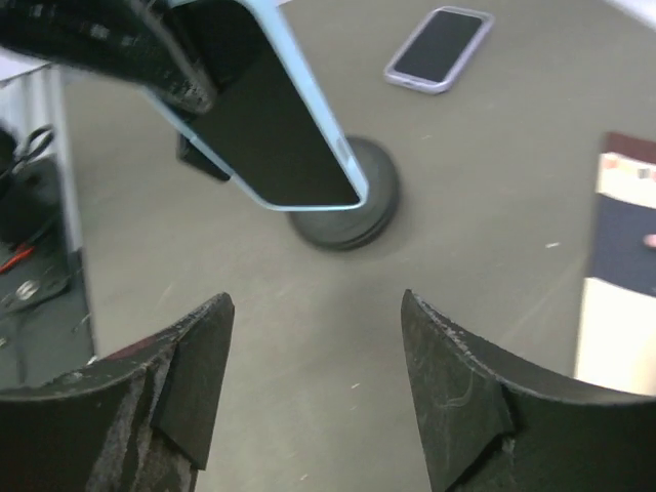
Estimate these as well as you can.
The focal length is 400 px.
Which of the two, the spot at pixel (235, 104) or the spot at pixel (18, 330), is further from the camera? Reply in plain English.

My answer is the spot at pixel (18, 330).

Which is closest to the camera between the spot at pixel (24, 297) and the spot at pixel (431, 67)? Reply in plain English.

Looks like the spot at pixel (24, 297).

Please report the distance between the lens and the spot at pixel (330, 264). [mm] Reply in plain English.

I'd estimate 366mm.

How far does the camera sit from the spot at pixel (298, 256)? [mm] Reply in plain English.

It's about 374mm away.

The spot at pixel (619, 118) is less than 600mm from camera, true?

yes

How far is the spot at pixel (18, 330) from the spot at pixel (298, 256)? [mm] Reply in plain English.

Close to 265mm.

